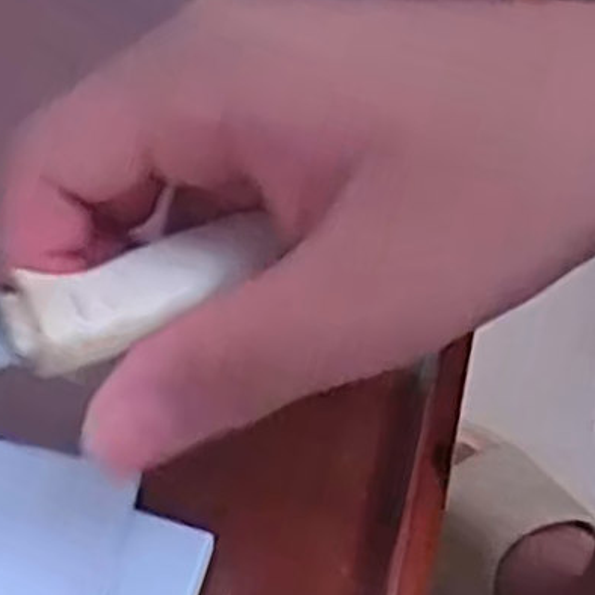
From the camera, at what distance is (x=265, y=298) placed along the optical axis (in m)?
0.174

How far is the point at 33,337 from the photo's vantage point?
175 mm

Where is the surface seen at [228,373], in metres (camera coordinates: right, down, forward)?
(-0.011, 0.012, 0.175)

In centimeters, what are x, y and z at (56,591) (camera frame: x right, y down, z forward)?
(-4.9, 5.9, 21.5)

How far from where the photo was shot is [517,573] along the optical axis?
2.378 feet

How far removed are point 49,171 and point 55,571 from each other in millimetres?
84

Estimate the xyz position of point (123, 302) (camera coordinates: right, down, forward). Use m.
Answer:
(-0.031, 0.001, 0.186)

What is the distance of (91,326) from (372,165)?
0.055 m

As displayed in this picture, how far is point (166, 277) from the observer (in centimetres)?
19.5

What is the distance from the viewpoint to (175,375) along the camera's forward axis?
0.578 ft

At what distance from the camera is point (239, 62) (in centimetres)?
17.7

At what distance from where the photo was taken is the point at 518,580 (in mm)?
725

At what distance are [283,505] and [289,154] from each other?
101 millimetres

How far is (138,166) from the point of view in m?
0.189

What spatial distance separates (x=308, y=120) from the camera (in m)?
0.179
